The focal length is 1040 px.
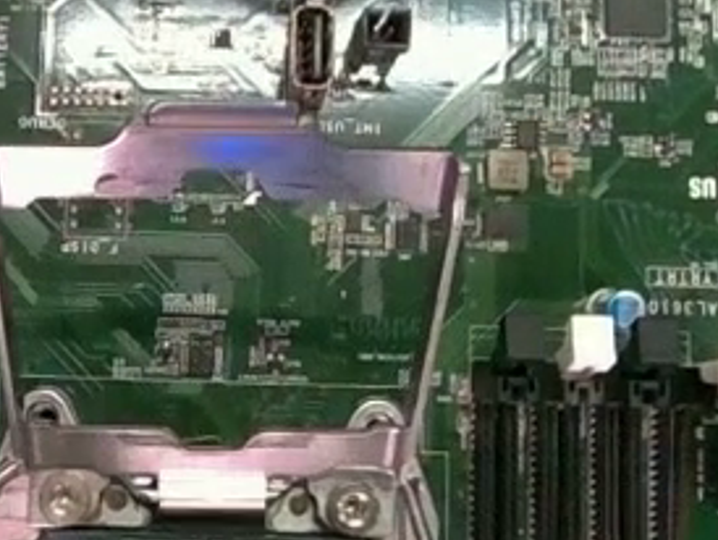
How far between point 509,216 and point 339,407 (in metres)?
0.04

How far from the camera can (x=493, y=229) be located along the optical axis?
183 mm

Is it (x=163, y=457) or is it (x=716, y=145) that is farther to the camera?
(x=716, y=145)

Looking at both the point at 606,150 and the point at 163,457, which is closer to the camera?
the point at 163,457

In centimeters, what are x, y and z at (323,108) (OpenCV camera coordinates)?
(-0.6, -2.8, 18.1)

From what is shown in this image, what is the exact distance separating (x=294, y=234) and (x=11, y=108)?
0.05 m

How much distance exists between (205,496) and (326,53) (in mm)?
74

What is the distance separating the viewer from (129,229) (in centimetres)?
17.3

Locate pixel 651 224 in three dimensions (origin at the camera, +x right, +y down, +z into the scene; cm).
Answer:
(4.9, -0.8, 18.8)

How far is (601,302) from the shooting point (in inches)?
7.24

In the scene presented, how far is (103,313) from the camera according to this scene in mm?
171

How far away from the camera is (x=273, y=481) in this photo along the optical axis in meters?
0.17

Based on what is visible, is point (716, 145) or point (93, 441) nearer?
point (93, 441)

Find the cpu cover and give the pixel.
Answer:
[218, 150]

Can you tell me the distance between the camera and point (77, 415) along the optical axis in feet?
0.55

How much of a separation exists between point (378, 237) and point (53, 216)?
55 mm

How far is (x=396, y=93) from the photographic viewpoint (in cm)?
18.3

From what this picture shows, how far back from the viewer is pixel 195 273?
17.4cm
